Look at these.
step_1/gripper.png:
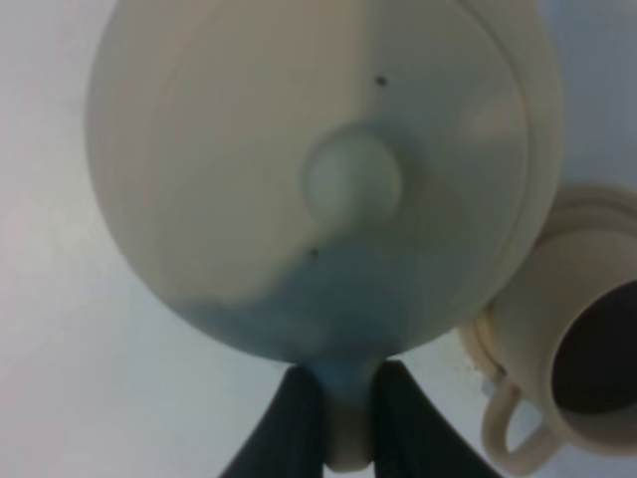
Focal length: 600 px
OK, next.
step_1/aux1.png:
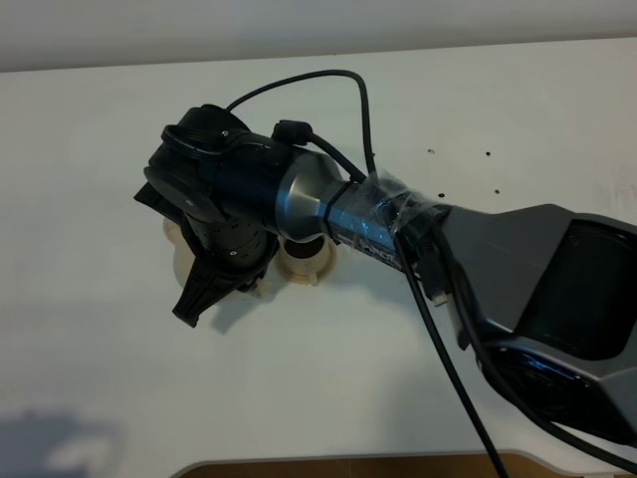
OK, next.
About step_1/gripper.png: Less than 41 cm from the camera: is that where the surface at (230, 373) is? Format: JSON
{"result": true}

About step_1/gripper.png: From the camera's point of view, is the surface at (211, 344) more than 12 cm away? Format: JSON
{"result": true}

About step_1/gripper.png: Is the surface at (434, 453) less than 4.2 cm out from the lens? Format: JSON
{"result": false}

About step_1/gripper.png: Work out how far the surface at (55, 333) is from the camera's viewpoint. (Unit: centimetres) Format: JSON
{"result_cm": 19.5}

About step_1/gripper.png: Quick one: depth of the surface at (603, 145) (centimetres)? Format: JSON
{"result_cm": 19.1}

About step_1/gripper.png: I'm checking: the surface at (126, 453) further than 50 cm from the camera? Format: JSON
{"result": false}

